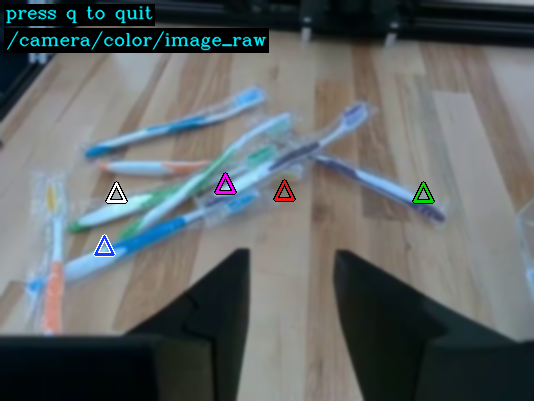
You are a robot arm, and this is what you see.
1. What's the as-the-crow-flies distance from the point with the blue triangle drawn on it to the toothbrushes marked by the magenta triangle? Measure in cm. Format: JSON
{"value_cm": 10.6}
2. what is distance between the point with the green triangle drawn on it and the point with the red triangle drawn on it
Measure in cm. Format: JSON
{"value_cm": 12.4}
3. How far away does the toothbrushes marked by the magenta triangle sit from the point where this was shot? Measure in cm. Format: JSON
{"value_cm": 30.1}
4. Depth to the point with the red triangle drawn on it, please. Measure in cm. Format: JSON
{"value_cm": 32.0}
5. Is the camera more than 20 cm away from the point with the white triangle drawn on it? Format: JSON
{"value": true}
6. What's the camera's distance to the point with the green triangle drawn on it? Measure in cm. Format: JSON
{"value_cm": 32.4}
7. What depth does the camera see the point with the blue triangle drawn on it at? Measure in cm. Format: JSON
{"value_cm": 27.7}
